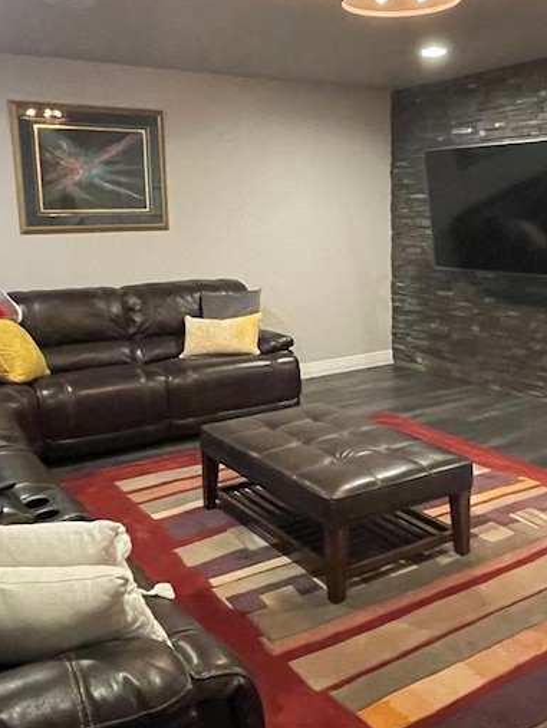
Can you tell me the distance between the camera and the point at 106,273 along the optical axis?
5.54 m

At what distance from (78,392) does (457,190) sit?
303 cm

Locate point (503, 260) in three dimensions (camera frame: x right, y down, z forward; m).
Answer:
(1.64, -0.74, 5.31)

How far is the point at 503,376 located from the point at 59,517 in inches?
159

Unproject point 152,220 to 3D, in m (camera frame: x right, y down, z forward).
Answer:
(-0.86, -1.04, 5.60)

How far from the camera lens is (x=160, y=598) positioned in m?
1.97

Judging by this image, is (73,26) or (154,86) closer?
(73,26)

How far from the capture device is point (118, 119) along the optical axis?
5.34m

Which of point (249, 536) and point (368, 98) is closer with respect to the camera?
point (249, 536)

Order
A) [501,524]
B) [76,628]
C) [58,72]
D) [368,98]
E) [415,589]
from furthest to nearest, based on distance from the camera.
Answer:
1. [368,98]
2. [58,72]
3. [501,524]
4. [415,589]
5. [76,628]

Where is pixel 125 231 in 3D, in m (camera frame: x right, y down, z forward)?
(-1.04, -0.94, 5.54)

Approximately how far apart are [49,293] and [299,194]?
2164 millimetres

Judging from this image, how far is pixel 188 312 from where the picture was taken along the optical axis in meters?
5.33

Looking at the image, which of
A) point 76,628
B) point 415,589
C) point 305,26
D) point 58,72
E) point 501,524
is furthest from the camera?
point 58,72

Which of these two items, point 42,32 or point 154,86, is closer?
point 42,32

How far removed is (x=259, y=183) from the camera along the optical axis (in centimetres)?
593

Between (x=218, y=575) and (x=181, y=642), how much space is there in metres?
1.29

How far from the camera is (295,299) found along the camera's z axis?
20.5 ft

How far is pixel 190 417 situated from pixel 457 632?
2.52 metres

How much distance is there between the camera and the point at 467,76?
5.62m

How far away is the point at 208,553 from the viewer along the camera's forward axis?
3.19m

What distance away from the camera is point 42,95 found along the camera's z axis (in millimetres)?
5092

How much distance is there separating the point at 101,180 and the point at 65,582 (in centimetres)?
428
